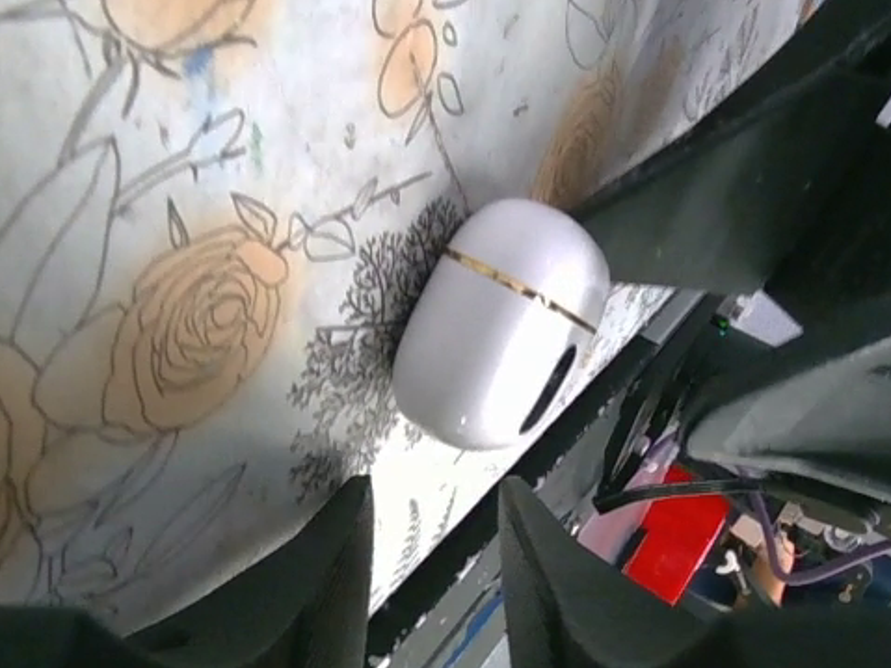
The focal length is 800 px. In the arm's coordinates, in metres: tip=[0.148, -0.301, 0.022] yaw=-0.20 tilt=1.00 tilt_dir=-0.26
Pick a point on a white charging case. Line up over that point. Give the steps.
White charging case: at (497, 334)
Spot straight below the gripper: (377, 450)
Error right in the picture ≈ 0.012 m
Error up in the picture ≈ 0.034 m
Picture right, in the arm's axes = (cos(yaw), sin(yaw)) = (cos(-0.20), sin(-0.20)) = (0.980, -0.199)
Picture up, in the arm's axes = (-sin(yaw), cos(yaw)) = (0.199, 0.980)
Move = error right × picture right + error up × picture up = 0.012 × (0.980, -0.199) + 0.034 × (0.199, 0.980) = (0.019, 0.031) m
Goal = tip + move = (0.148, -0.301) + (0.019, 0.031) = (0.167, -0.270) m
Length of the move = √(0.019² + 0.031²) = 0.036 m
Lined up before moving (within 0.02 m)? 0.036 ≥ 0.02, so no
